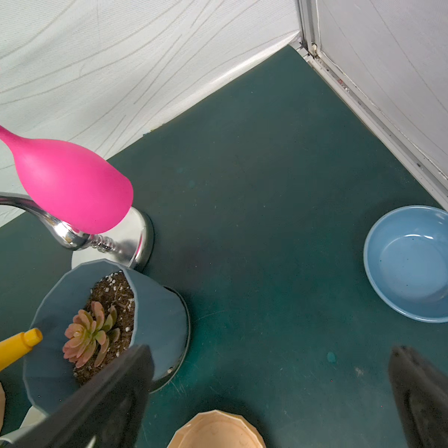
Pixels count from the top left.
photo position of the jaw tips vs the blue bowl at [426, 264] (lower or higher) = lower
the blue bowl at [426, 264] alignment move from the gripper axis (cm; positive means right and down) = (19.4, 9.1)
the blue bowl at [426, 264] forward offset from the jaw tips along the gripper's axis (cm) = 19.0
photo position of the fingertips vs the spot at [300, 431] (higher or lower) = higher
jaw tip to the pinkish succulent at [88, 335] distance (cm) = 26.6
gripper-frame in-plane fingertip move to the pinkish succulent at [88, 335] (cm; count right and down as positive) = (-19.1, 13.5)
